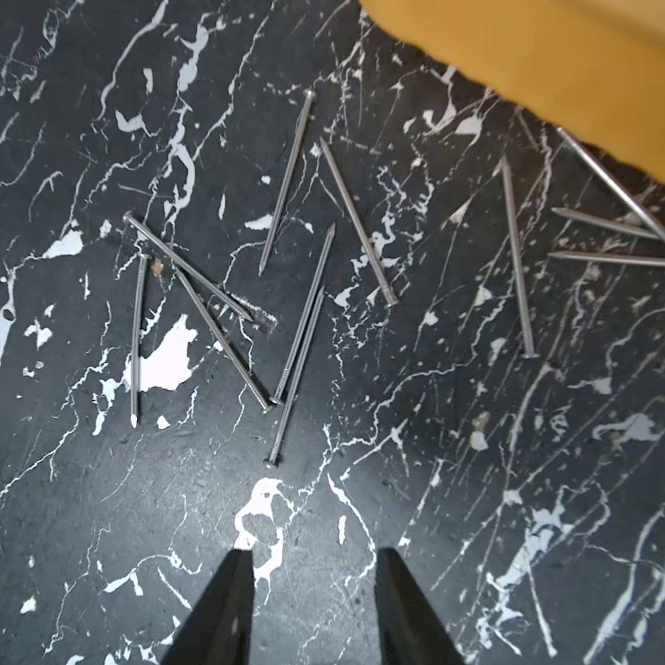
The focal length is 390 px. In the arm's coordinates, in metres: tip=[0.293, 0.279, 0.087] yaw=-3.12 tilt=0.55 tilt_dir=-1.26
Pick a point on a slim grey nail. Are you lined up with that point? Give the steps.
Slim grey nail: pixel (304, 117)
Spot straight below the gripper: (345, 485)
Offset right in the picture ≈ -0.017 m
Offset up in the picture ≈ 0.146 m
Picture right, in the arm's axes = (cos(yaw), sin(yaw)) = (cos(-3.12), sin(-3.12)) = (-1.000, -0.022)
Picture up, in the arm's axes = (-sin(yaw), cos(yaw)) = (0.022, -1.000)
Move = offset right · picture right + offset up · picture up = -0.017 · (-1.000, -0.022) + 0.146 · (0.022, -1.000) = (0.020, -0.146) m
Goal = tip + move = (0.293, 0.279) + (0.020, -0.146) = (0.313, 0.133) m
Distance to move = √(0.020² + (-0.146)²) = 0.147 m
Lined up (within 0.02 m)? 0.147 ≥ 0.02, so no
